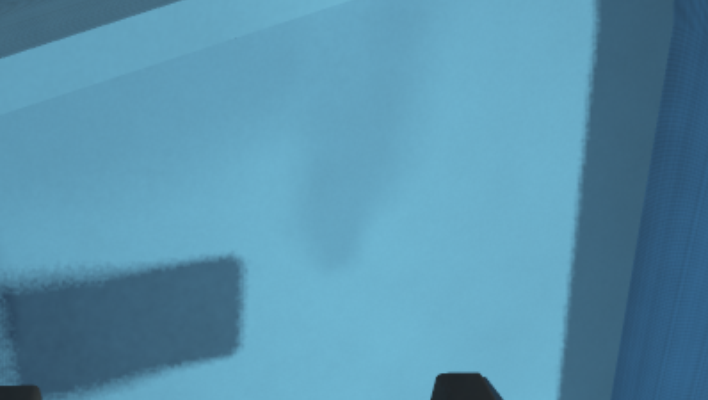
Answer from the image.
Distance of the spot at (x=431, y=208) relative to the tray at (x=175, y=283)? (Unit: cm) Answer: 6.0 centimeters
distance from camera to the spot at (x=155, y=105)? (Unit: cm) Answer: 12.3 centimeters
Can you tell me which is farther away, the spot at (x=621, y=365) or the tray at (x=175, y=283)? Answer: the spot at (x=621, y=365)
